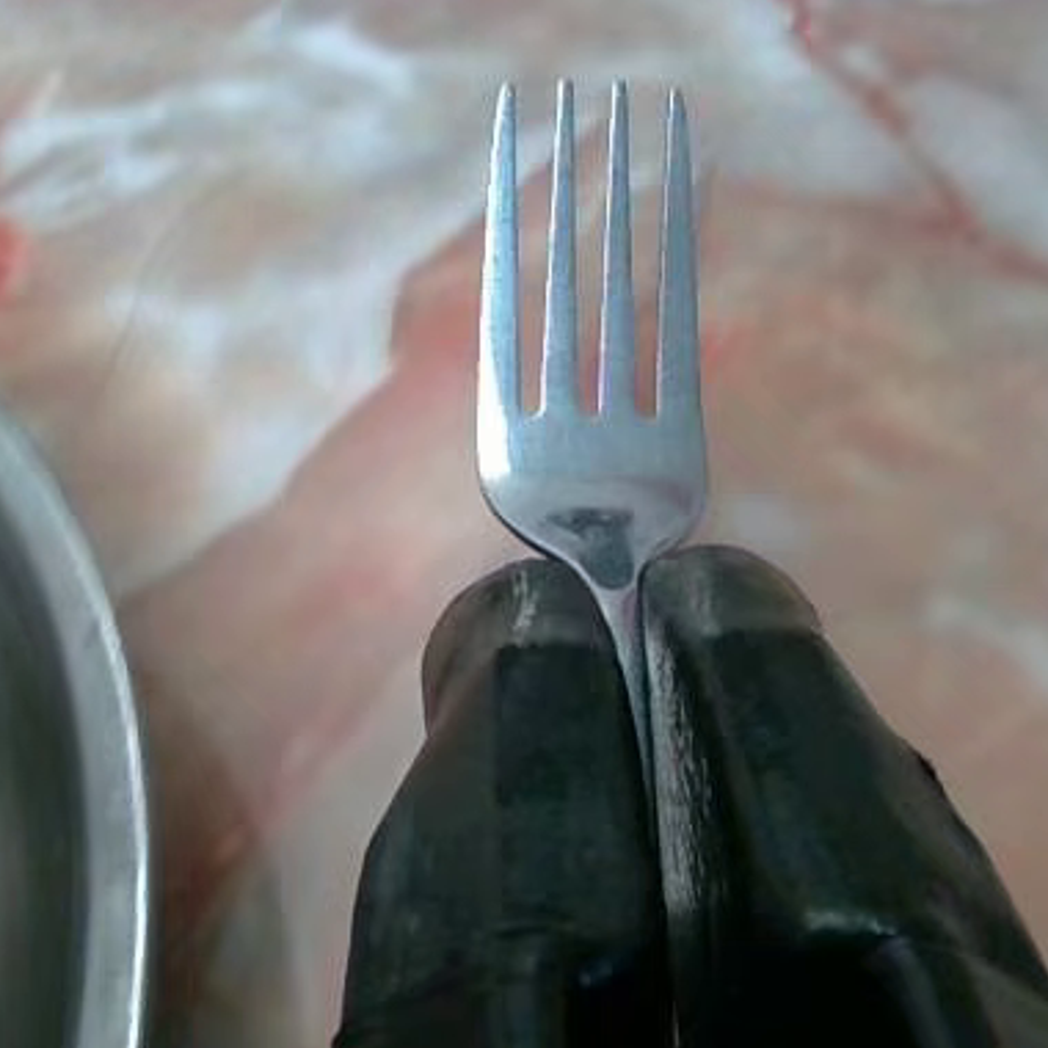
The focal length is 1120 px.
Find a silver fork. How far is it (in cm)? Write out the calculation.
Location: (602, 492)
Opposite edges: (478, 431), (701, 431)
Apparent size = 701 − 478 = 223 px
True size ≈ 2.7 cm
Distance from the camera = focal length × true size / apparent size = 1120 × 2.7 / 223 = 13.6 cm
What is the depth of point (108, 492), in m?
0.149
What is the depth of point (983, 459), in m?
0.146
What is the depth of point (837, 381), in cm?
15.2
